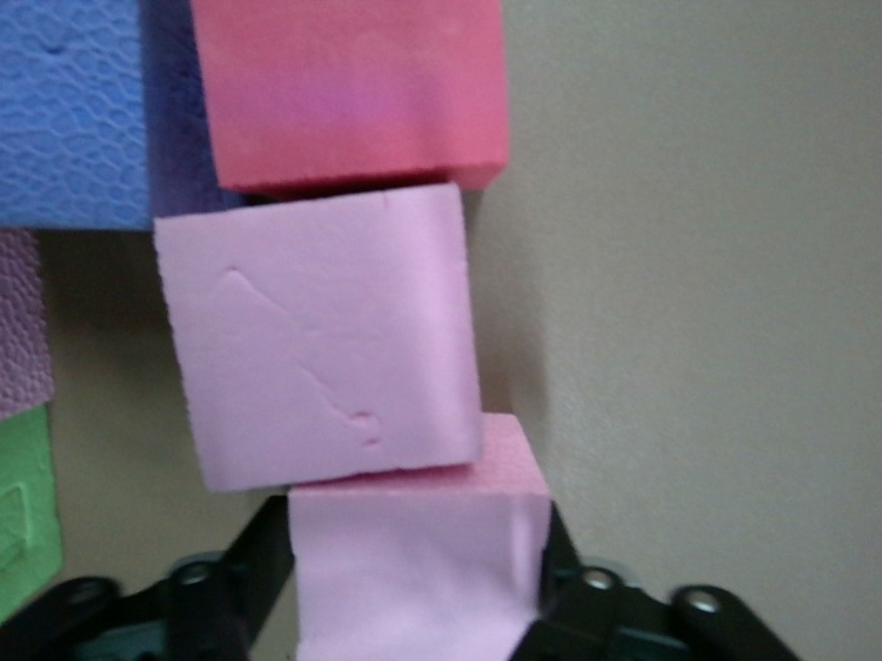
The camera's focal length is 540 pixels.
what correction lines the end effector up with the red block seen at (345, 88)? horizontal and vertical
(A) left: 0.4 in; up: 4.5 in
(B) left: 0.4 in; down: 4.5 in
A
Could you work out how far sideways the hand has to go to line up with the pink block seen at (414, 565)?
Right: 0.1 in
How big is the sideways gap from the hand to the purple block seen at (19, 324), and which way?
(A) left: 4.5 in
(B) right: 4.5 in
A
